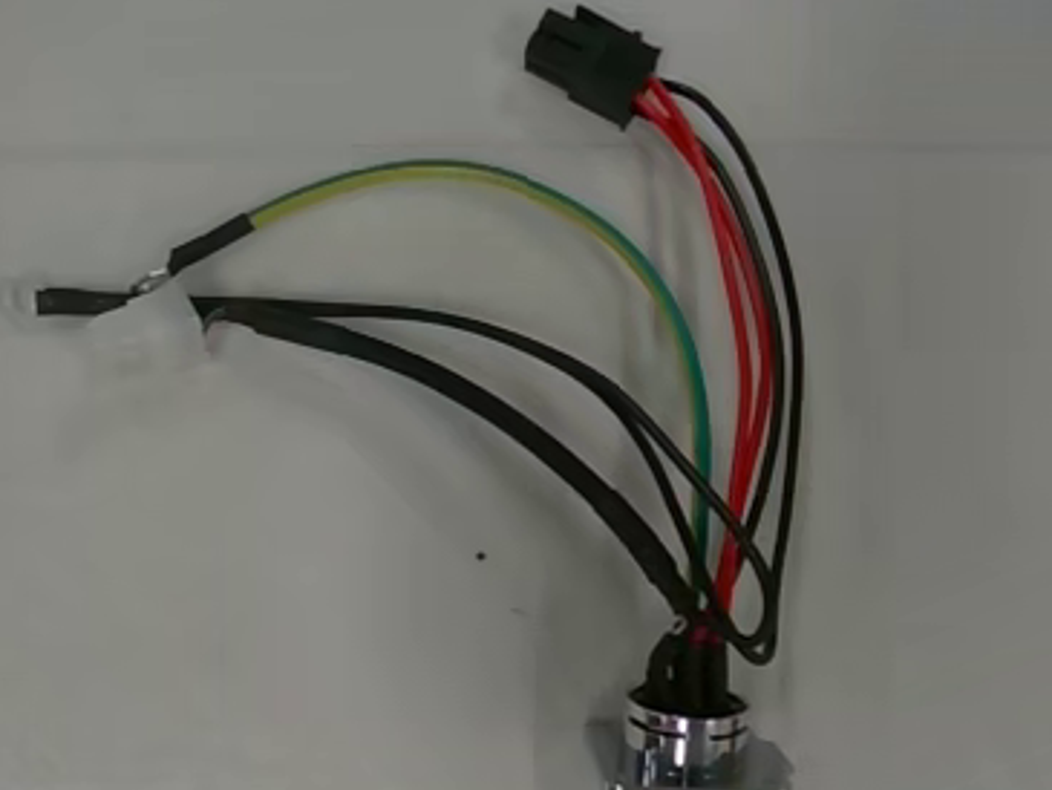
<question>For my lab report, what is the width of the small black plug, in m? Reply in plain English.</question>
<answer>The span of the small black plug from edge to edge is 0.016 m.</answer>
